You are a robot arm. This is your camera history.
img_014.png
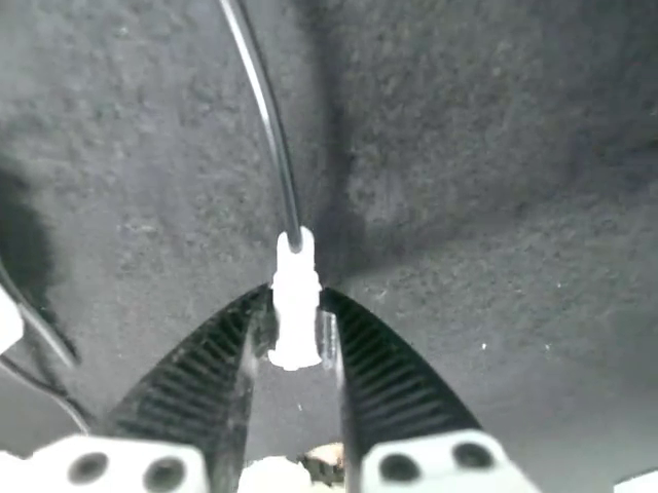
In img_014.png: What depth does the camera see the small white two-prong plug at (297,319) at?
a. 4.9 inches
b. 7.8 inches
a
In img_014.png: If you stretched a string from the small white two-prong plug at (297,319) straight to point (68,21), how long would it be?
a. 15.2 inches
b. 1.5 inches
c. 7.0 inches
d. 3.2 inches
d
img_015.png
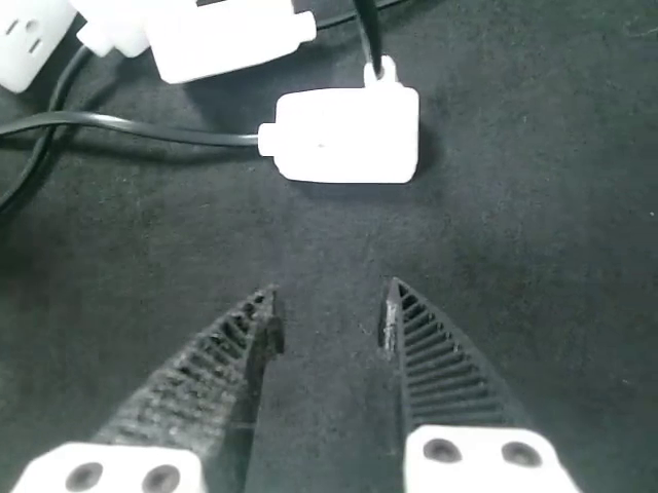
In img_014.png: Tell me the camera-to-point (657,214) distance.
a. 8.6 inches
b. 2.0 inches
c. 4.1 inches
c
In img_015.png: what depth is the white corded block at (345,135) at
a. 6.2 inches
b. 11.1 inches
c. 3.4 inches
a
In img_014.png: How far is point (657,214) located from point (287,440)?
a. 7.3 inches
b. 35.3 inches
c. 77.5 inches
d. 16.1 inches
a
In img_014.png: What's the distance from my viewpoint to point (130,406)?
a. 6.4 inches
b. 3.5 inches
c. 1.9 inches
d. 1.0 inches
b
